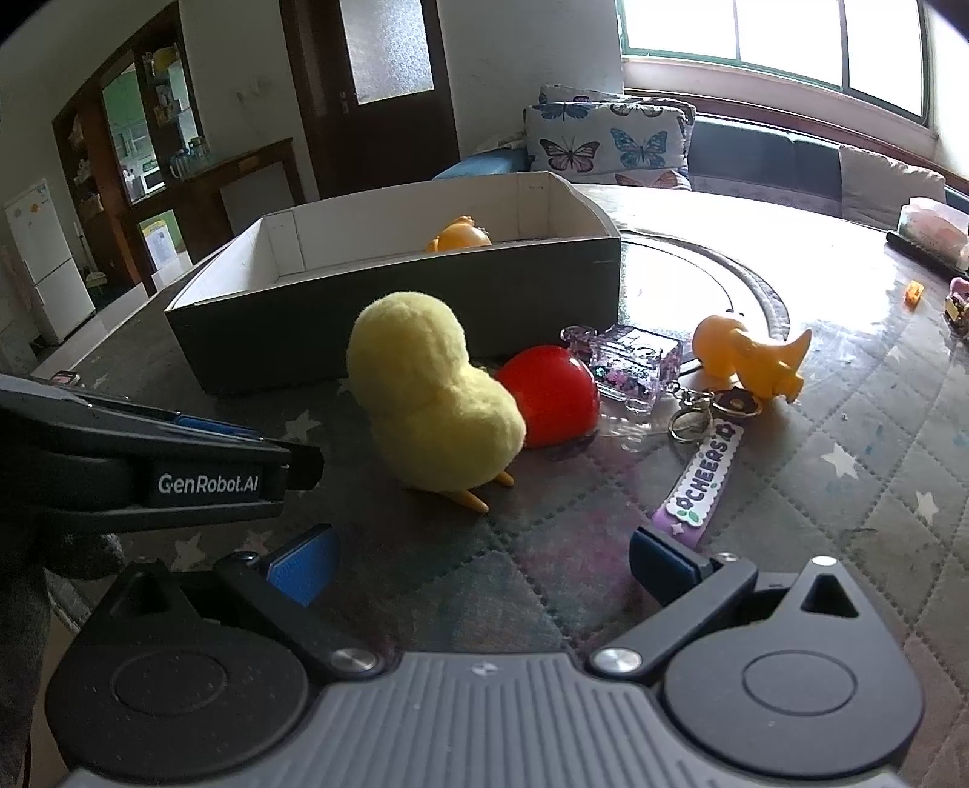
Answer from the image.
Measured from the camera, the closer of the red ball and the plush chick is the plush chick.
Lengthwise, the plush chick comes in at around 7.8 cm.
In reality, the plush chick is 5.1 cm wide.
